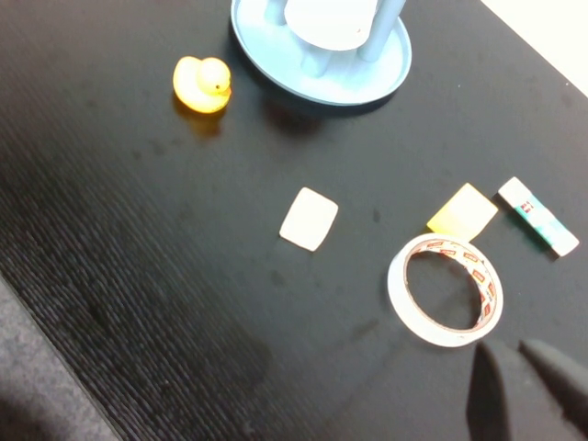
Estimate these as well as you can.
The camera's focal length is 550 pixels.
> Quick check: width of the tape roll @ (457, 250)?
about 9.6 cm
